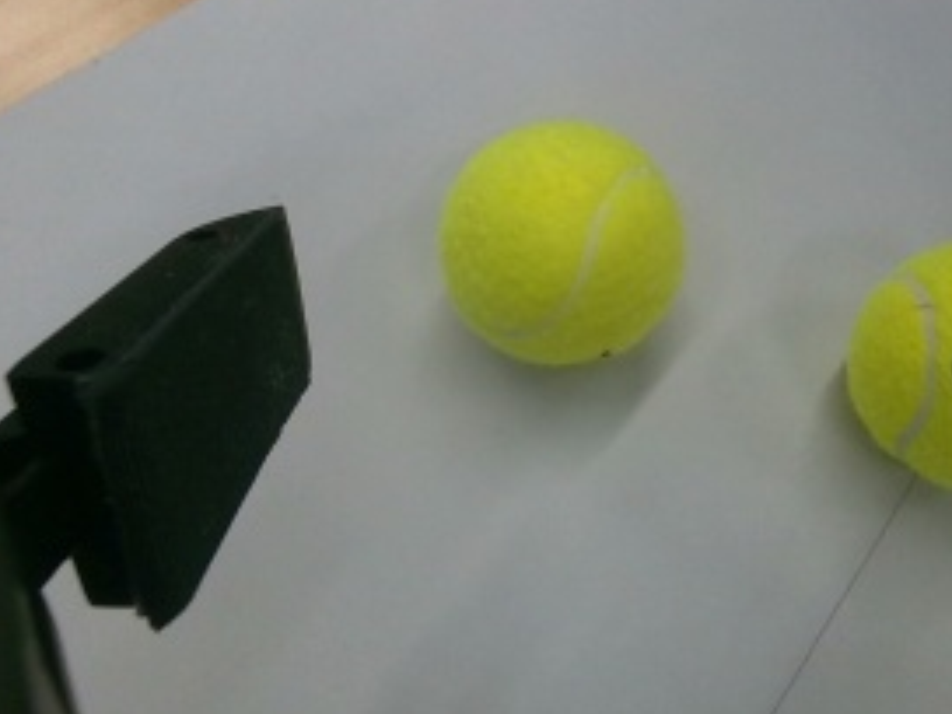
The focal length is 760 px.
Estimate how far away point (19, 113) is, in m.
0.25
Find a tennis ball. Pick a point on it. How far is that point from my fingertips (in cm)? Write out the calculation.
Where the fingertips would meet: at (617, 278), depth ≈ 10.8 cm
Tennis ball: at (561, 225), depth ≈ 17.9 cm
Ahead = object depth - fingertip depth = 17.9 - 10.8 = 7.1 cm
Right of the fingertips ≈ -1.0 cm
Down from the fingertips ≈ -1.6 cm
Straight-line distance = √(ahead² + right² + down²) = √(7.1² + (-1.0)² + (-1.6)²) = 7.3 cm
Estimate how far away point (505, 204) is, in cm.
18.1
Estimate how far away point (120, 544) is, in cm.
6.6
